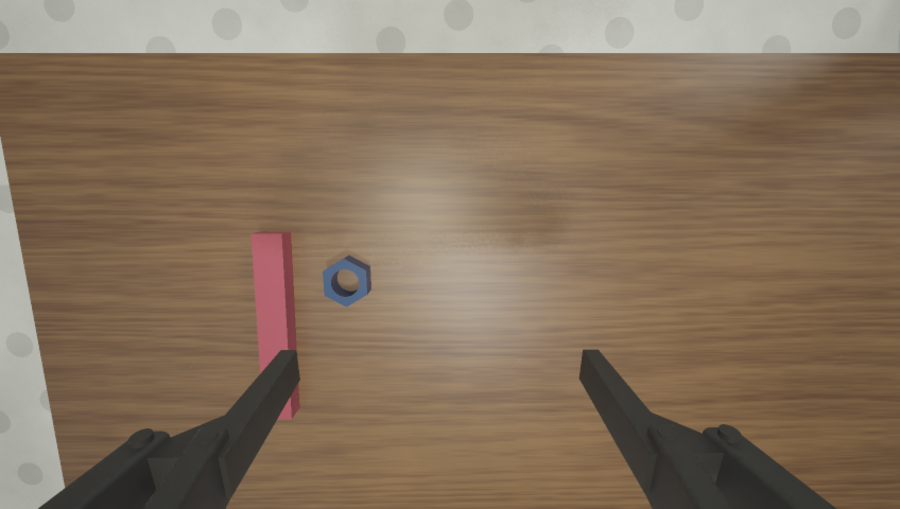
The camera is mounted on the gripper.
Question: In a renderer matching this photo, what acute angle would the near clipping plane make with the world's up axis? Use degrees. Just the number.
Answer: 81

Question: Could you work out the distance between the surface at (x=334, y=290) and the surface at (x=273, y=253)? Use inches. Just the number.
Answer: 1.6

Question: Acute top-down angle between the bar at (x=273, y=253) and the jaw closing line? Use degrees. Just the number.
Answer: 89

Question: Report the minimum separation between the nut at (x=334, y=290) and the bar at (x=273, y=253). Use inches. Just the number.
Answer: 0.9

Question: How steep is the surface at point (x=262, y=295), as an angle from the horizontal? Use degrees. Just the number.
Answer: 0

